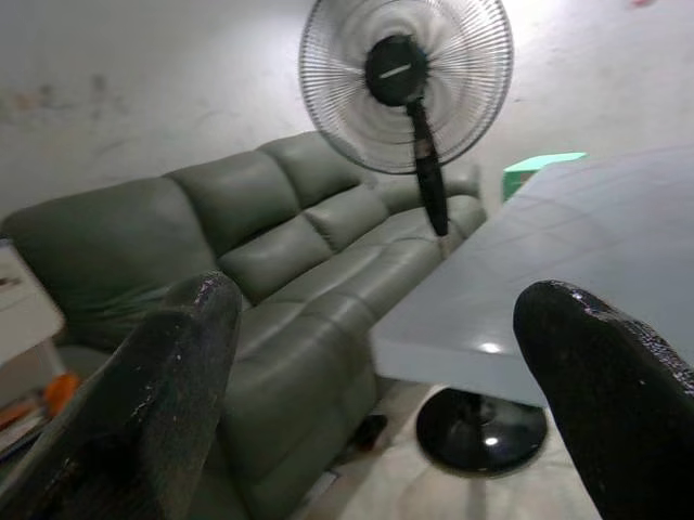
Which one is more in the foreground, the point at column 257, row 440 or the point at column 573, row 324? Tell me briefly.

Going with the point at column 573, row 324.

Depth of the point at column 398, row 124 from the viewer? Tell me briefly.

Depth: 958 mm.

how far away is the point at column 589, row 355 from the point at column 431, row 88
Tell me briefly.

Roughly 931 mm in a straight line.

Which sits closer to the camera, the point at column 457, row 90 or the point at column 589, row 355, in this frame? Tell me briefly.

The point at column 589, row 355 sits closer.

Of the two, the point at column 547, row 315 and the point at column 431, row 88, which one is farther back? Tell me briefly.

The point at column 431, row 88 is the more distant one.

